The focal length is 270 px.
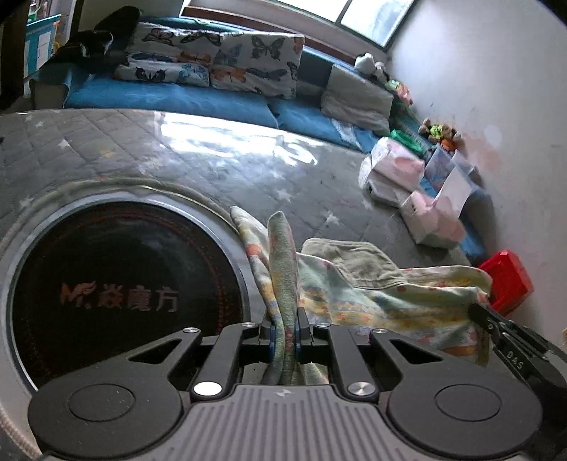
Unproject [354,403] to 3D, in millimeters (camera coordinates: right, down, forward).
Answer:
(17, 37, 55)

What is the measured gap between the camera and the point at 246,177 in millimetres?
350

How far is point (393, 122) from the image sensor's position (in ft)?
6.33

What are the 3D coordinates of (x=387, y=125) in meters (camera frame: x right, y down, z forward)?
(0.792, -0.968, 1.786)

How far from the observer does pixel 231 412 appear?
0.05 metres

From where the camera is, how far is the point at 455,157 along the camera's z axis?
1.39 m

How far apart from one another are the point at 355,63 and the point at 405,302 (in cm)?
224.2

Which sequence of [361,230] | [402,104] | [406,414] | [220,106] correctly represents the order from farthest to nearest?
1. [402,104]
2. [220,106]
3. [361,230]
4. [406,414]

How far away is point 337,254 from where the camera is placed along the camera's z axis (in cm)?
30.7

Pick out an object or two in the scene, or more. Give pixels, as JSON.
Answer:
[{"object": "garment", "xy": [386, 294]}]

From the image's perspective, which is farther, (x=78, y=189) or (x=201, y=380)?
(x=78, y=189)

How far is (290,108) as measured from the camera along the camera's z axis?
148.4cm

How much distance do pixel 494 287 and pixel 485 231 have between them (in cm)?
51.0

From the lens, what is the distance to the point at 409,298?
259mm

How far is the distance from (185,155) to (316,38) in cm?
246.4

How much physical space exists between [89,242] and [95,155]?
148 millimetres

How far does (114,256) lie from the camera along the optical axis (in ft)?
0.70

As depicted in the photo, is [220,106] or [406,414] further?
[220,106]
